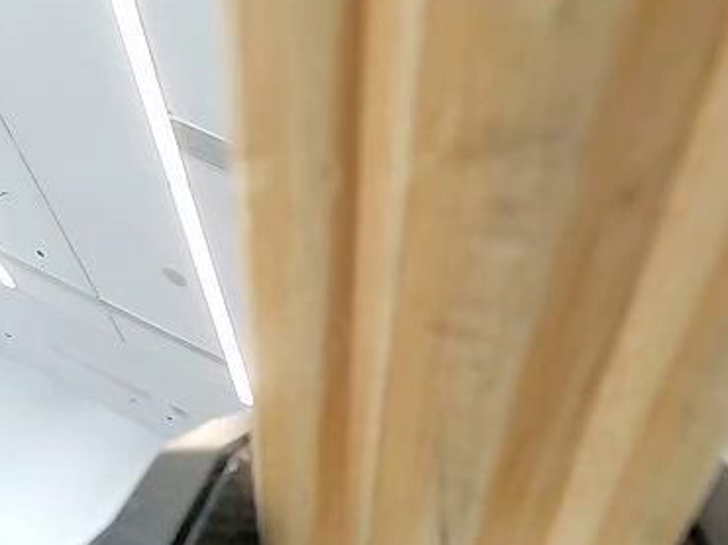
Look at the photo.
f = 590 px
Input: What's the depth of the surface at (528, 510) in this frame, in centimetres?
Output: 5.6
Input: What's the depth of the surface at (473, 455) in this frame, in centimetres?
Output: 5.8
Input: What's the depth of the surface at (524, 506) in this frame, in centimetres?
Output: 5.6
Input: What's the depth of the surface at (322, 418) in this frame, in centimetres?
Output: 6.3
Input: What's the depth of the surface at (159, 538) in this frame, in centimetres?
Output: 6.1
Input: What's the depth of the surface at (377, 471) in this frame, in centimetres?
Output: 6.2
